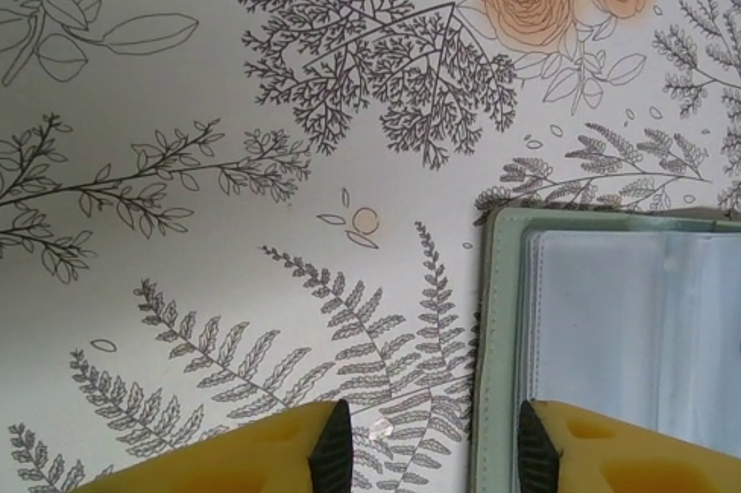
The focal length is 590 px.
Prompt: How far does the arm still need to advance before the fingertips are even with the wallet at (643, 320)?
A: 91 mm B: 43 mm
Response: A

Prompt: If the gripper were to line up with the wallet at (643, 320), would it shift left or right?
A: left B: right
Response: B

